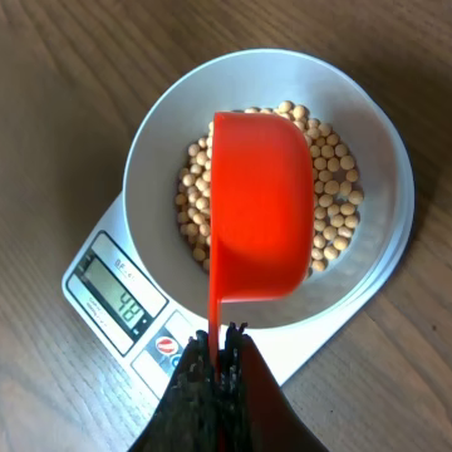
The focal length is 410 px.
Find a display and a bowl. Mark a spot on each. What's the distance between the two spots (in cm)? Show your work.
Display: pixel (99, 276), depth ≈ 27.4 cm
Bowl: pixel (260, 77), depth ≈ 18.5 cm
Gap across the image ≈ 14.1 cm
Depth gap = 27.4 - 18.5 = 8.9 cm
Straight-line distance = √(gap across the image² + depth gap²) = √(14.1² + 8.9²) = 16.7 cm
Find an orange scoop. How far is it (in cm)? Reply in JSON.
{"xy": [260, 183], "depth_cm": 10.2}
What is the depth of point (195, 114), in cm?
20.1
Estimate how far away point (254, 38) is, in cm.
26.1
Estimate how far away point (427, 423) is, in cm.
21.8
